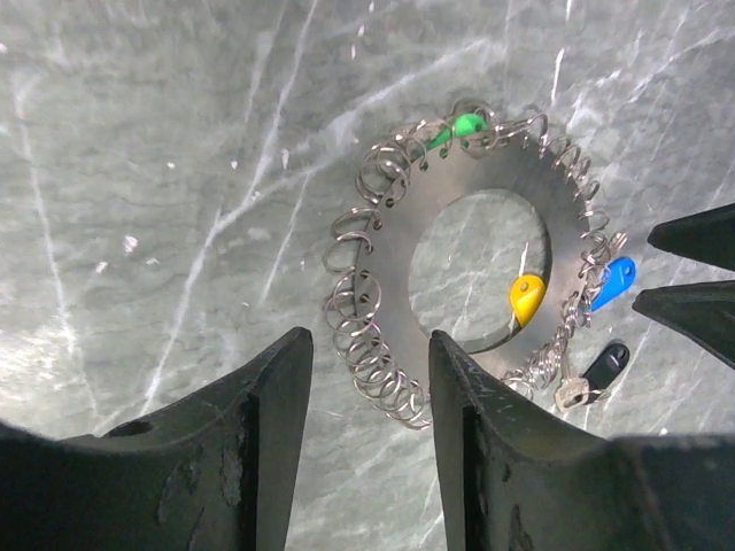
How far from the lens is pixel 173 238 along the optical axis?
0.640 feet

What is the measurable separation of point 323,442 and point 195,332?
0.284 ft

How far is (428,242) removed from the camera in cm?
24.3

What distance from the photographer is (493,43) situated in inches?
9.00

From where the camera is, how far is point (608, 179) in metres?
0.280

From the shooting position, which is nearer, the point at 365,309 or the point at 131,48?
the point at 131,48

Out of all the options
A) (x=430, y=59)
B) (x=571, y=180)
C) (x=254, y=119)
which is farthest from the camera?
(x=571, y=180)

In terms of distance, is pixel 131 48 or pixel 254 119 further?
pixel 254 119

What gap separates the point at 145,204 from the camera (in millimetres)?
188

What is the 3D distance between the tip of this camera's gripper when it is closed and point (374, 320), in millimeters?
89

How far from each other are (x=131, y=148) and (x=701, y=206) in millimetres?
338

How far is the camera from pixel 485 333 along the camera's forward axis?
271 millimetres

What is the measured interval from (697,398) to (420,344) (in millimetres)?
276

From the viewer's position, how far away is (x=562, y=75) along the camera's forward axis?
248 millimetres

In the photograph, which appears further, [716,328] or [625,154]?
[625,154]

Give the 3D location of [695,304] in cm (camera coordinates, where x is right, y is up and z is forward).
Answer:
(14.8, -1.3, 21.5)

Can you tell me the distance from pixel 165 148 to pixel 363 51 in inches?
3.48

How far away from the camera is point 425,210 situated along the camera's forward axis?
0.764 ft

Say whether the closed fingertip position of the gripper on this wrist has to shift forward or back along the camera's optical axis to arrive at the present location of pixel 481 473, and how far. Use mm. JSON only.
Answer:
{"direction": "back", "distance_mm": 82}

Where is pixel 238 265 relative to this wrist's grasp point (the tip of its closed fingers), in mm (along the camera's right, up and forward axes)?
(-54, 22, 59)

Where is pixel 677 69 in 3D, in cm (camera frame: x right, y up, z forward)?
(18.1, 12.1, 28.0)

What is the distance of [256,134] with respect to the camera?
0.198 m

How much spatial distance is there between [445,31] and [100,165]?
5.95 inches

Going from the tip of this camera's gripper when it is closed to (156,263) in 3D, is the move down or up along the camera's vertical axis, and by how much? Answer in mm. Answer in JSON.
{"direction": "up", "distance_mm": 23}

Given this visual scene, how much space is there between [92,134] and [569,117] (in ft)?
0.724

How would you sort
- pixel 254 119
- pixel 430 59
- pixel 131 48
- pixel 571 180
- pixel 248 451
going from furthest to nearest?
pixel 571 180
pixel 430 59
pixel 254 119
pixel 131 48
pixel 248 451

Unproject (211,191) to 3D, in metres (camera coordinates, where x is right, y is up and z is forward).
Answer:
(-0.060, 0.033, 0.196)
